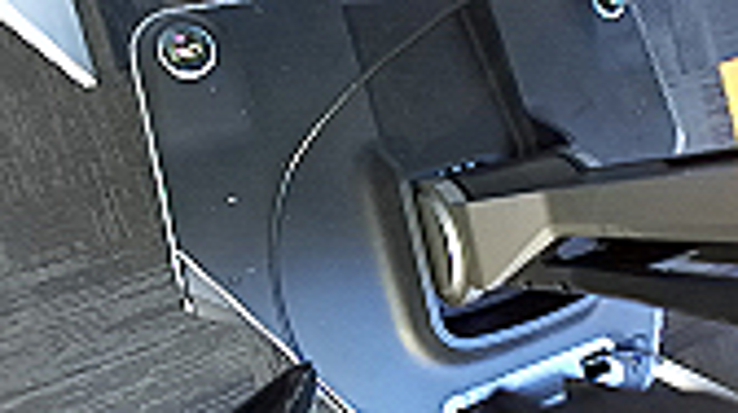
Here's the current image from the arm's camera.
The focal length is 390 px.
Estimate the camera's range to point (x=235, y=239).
0.376 m

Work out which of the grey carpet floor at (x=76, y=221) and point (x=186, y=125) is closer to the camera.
Point (x=186, y=125)

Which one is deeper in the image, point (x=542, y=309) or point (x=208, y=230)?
Point (x=542, y=309)

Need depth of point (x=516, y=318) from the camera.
0.424 m

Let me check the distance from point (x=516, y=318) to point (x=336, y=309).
0.196 m

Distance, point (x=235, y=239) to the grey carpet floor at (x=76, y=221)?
0.410 m

